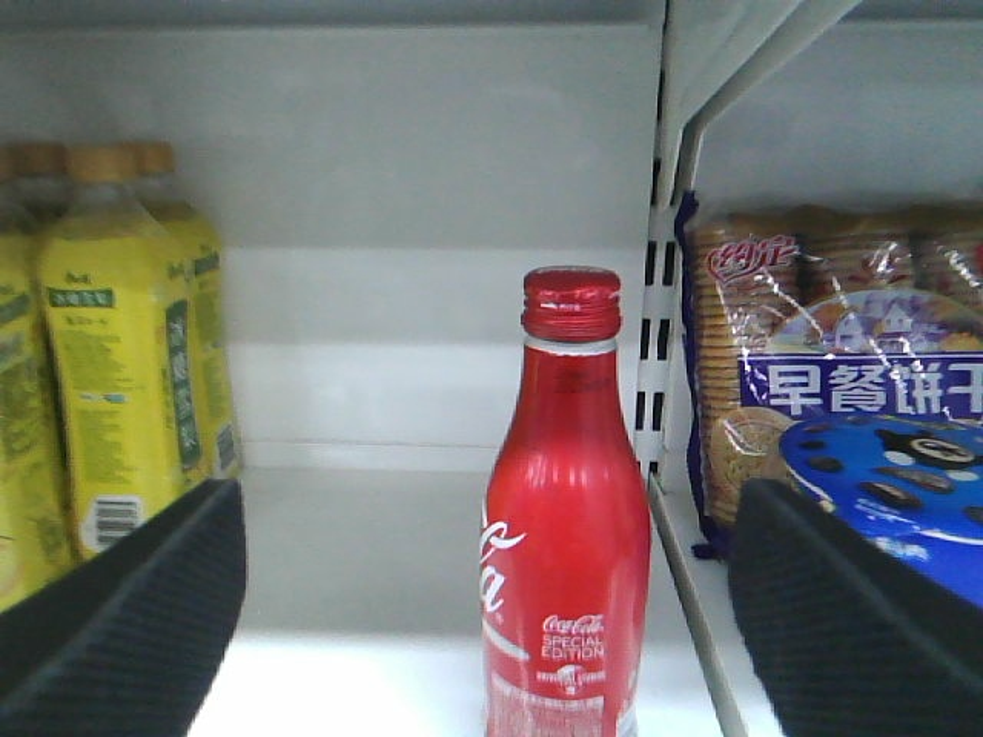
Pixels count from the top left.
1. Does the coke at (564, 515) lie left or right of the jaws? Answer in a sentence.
In this image, the coke at (564, 515) sits on the gripper's right.
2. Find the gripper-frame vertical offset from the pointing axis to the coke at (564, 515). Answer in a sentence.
For the arm to point straight at the coke at (564, 515), its up/down shift in the gripper frame is 57 mm down.
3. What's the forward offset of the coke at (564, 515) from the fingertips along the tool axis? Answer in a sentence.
Along the gripper's pointing direction, the coke at (564, 515) lies ahead of the fingertips by 91 mm.
